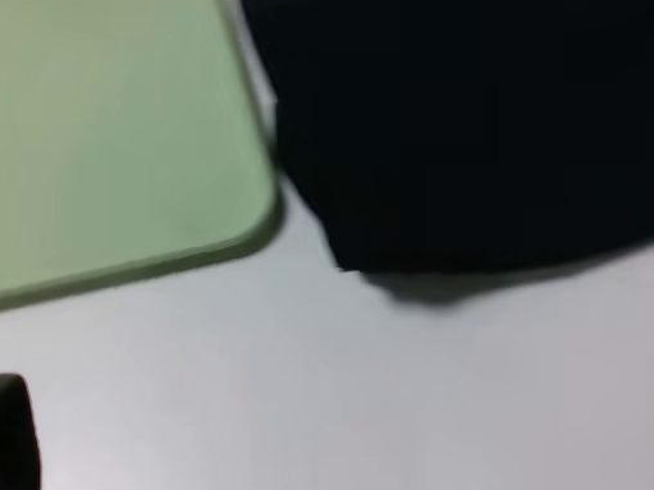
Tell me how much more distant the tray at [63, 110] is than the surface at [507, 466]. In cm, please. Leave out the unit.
11.3

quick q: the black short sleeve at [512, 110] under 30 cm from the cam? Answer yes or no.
No.

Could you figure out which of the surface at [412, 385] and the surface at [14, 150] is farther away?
surface at [14, 150]

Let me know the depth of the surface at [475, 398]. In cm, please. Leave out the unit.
37.5

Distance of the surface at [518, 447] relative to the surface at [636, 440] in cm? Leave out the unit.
5.3

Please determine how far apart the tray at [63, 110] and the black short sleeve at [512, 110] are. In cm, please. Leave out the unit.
26.7

